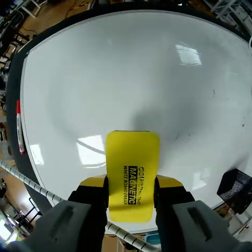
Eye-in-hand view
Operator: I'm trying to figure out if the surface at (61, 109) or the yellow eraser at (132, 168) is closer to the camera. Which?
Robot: yellow eraser at (132, 168)
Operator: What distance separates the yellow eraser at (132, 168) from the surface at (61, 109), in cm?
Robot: 17
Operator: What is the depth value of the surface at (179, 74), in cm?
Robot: 17
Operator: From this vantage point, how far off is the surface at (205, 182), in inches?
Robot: 7
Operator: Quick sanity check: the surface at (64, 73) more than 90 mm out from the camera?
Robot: Yes.
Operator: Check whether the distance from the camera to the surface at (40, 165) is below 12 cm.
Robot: No.
